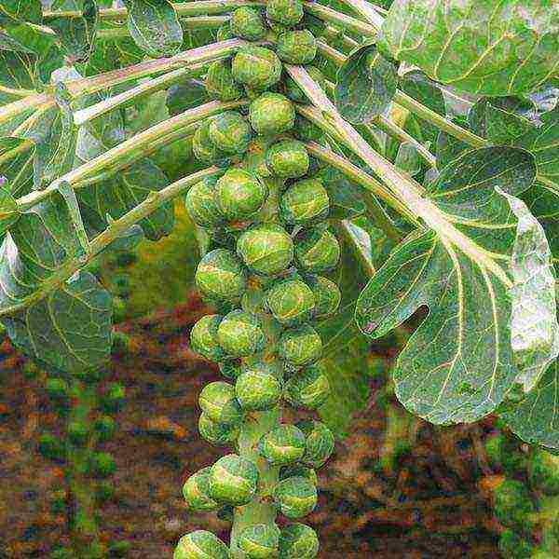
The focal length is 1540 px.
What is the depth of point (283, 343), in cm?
92.4
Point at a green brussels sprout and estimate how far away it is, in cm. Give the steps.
Pixel: (265, 249)
Endpoints: (237, 241), (293, 256)
Apparent size = sqrt((293 - 237)^2 + (256 - 241)^2) = 58 px
Real size: about 3.4 cm
Depth = focal length * real size / apparent size = 1540 * 3.4 / 58 = 90.3 cm
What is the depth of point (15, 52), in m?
1.012
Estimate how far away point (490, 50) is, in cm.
84.0
